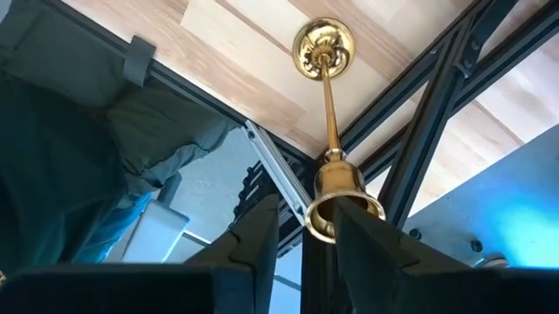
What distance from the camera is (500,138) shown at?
35.0cm

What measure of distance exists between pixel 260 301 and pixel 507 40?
34.7cm

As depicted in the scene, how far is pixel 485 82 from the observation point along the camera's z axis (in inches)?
11.35

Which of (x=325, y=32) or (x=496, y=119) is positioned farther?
(x=496, y=119)

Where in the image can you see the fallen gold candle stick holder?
[331, 117]

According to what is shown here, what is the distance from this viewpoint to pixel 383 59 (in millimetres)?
309

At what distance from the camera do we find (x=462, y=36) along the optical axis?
255 mm

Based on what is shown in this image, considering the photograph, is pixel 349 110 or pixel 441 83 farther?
pixel 349 110

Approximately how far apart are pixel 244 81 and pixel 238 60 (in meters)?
0.026

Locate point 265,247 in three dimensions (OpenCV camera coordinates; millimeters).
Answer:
(-4, 22, 71)

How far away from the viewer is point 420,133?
245mm

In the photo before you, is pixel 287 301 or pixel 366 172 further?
pixel 287 301

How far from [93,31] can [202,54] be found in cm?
12.4

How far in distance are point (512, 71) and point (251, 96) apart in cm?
28.8

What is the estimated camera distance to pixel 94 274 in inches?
1.33

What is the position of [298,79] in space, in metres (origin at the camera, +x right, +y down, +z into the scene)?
(0.021, -0.094, 0.331)

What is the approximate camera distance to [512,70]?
0.982 feet

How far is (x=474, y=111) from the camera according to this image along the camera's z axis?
1.093 ft
